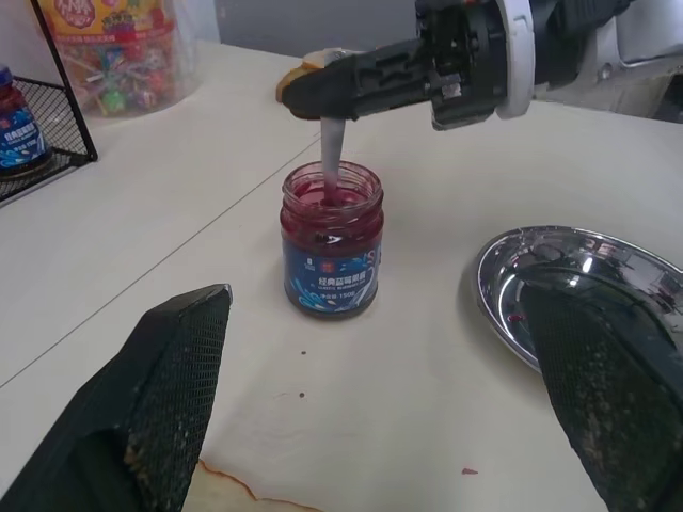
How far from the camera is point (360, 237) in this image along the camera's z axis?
0.22 m

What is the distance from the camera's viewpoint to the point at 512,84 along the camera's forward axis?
179mm

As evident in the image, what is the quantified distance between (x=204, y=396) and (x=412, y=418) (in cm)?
15.3

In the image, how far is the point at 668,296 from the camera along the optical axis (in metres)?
0.26

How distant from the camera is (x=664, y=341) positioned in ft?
0.21

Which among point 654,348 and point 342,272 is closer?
point 654,348

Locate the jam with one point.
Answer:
(328, 200)

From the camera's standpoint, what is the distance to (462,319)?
0.860 ft

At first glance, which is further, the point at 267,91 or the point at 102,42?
the point at 267,91

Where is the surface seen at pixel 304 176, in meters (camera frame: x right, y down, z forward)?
(-0.020, -0.046, 0.231)

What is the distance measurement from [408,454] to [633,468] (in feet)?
0.48

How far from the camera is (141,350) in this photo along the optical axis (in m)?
0.07

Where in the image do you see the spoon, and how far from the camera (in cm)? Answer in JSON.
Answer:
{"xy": [332, 150], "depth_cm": 22.1}

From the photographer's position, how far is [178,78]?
20.74 inches

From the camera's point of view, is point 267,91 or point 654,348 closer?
point 654,348

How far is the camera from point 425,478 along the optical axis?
0.621 ft

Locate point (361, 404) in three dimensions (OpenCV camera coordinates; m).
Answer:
(0.010, 0.074, 0.216)

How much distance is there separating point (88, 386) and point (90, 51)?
507mm

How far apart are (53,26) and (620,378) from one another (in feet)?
1.83
